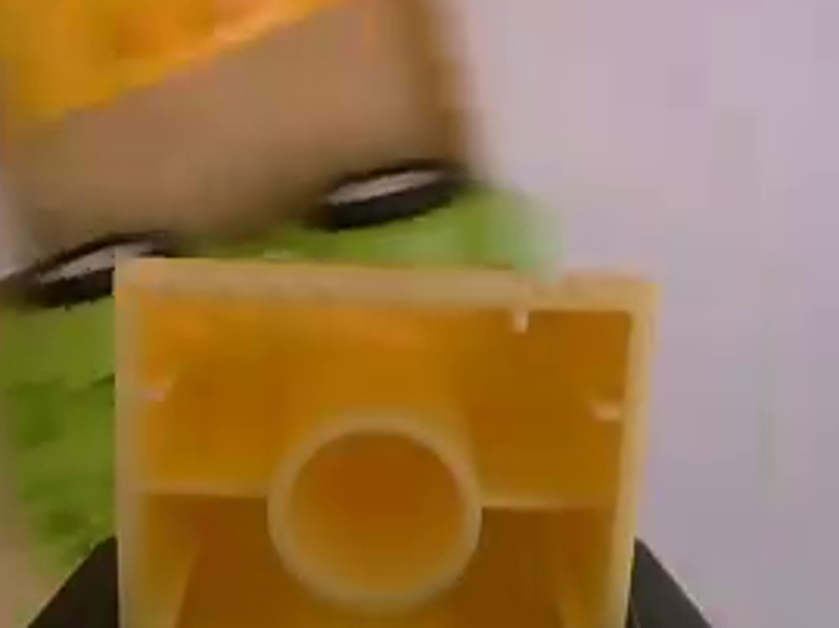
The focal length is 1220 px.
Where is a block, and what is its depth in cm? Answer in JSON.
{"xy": [380, 461], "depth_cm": 8.3}
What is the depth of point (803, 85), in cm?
23.0
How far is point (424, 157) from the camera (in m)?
0.217
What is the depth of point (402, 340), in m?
0.082
